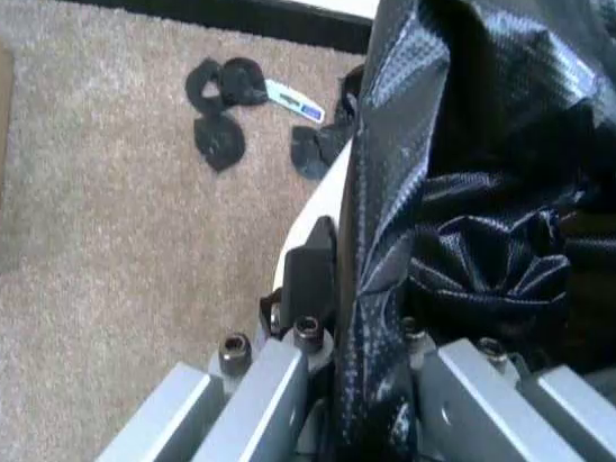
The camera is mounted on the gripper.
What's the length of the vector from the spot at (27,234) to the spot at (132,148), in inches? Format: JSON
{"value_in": 5.0}
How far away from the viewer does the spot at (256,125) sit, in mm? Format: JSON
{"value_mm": 501}
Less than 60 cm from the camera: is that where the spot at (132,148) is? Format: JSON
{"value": true}
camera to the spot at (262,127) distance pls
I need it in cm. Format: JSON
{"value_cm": 50.4}
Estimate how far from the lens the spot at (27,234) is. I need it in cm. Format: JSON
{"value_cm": 36.9}
